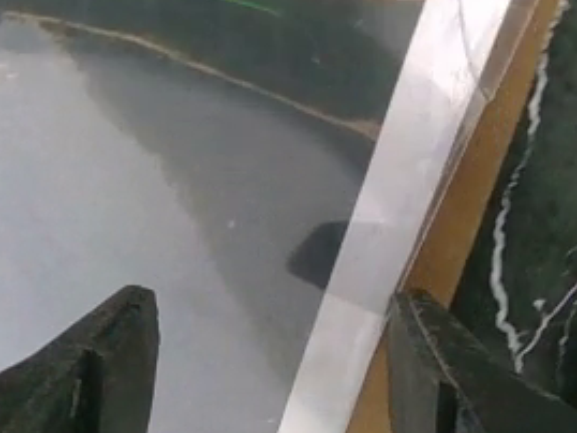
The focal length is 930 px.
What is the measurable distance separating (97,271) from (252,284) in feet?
0.113

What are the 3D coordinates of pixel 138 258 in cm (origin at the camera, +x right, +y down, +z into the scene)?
(-3.1, 0.8, 19.1)

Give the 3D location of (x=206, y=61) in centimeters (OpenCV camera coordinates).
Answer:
(-1.5, -2.9, 17.2)

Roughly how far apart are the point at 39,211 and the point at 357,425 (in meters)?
0.079

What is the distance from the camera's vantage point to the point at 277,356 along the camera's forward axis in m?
0.187

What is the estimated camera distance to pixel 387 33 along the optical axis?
15.9 cm

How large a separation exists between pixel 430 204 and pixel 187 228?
0.161 ft

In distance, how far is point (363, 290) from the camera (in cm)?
17.6

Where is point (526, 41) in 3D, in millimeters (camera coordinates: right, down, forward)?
(39, -29, 152)

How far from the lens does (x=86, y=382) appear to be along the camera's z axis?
105mm

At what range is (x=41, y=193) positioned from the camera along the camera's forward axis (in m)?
0.193

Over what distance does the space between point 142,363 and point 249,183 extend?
48mm

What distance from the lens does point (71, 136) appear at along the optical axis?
18.7 cm

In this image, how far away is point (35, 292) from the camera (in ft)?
0.663

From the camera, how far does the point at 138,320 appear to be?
138 mm

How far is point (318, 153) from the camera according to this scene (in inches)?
6.72
